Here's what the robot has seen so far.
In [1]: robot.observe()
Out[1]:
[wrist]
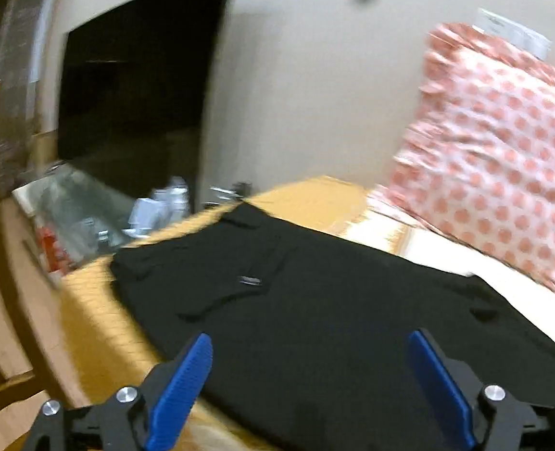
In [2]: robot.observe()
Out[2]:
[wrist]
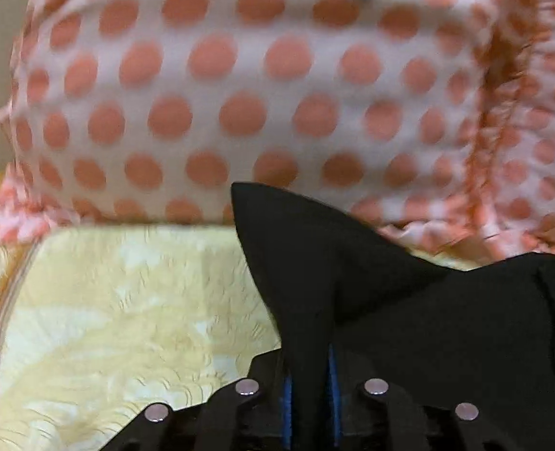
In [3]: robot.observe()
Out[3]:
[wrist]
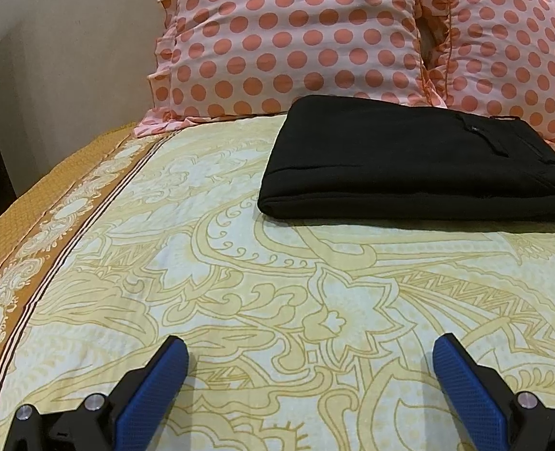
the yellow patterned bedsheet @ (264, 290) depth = 150mm
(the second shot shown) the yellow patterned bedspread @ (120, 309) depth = 172mm
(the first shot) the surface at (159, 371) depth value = 83mm
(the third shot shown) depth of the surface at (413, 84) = 406mm
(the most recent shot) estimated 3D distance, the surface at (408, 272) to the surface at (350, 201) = 62mm
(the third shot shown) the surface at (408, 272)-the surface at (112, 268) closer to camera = the surface at (408, 272)
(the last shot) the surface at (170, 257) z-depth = 179mm
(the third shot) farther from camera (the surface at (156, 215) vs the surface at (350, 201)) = the surface at (156, 215)
